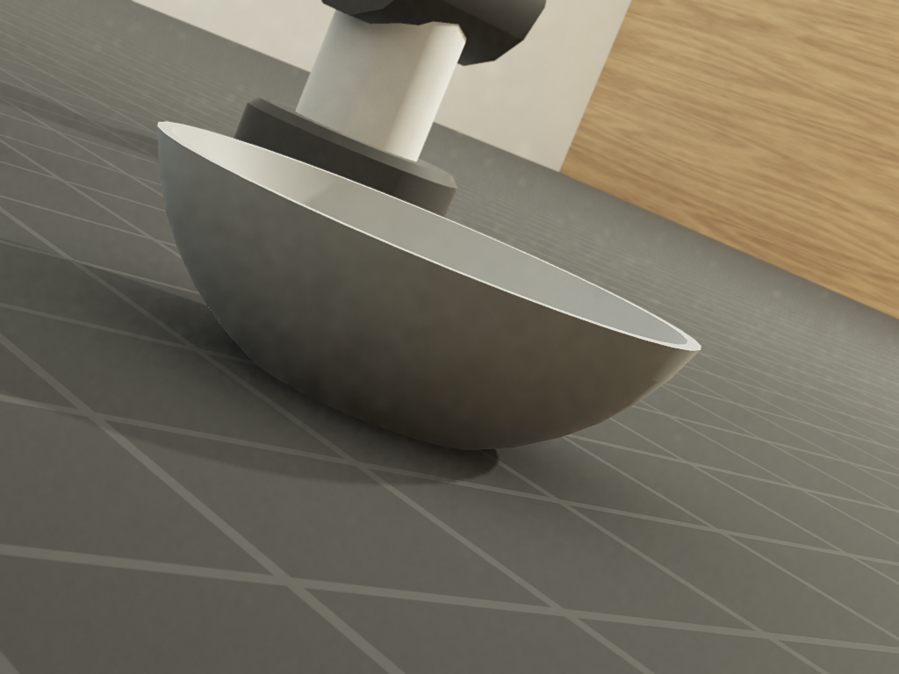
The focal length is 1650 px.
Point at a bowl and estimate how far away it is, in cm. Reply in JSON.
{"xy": [400, 304], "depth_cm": 28.9}
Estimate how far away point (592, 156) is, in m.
4.689
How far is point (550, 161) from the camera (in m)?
4.731
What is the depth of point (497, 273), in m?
0.396
